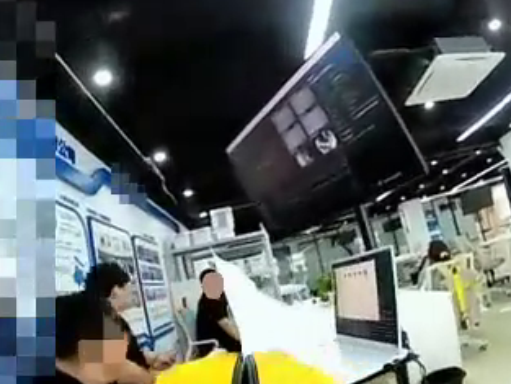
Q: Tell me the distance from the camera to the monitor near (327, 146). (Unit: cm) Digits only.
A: 79.5
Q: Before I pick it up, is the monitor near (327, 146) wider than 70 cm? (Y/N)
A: N
